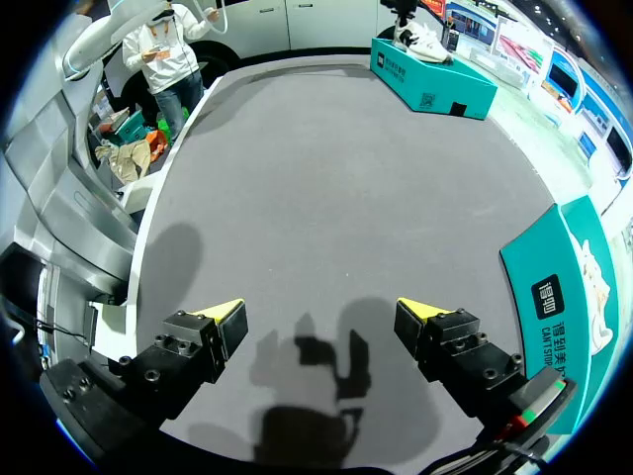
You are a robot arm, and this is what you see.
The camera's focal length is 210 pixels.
**What's the distance between the point at (157, 194) and the point at (181, 318)? (Unit: millimetres)**
Roughly 430 mm

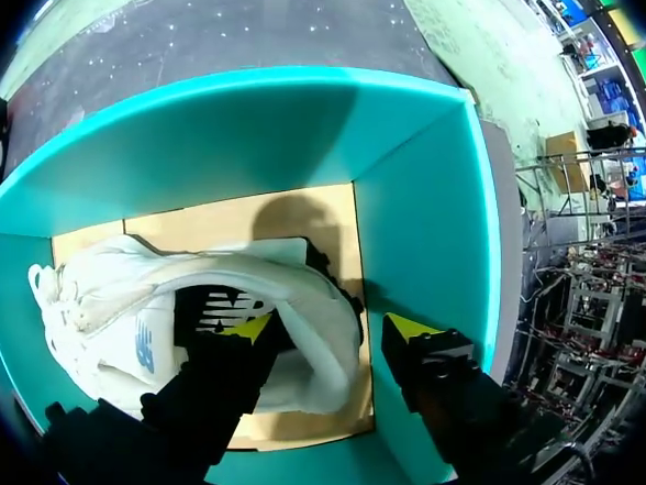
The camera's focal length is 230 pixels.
**What's the distance between the point at (225, 318) and the point at (294, 150)? (Unit: millimetres)**
Roughly 109 mm

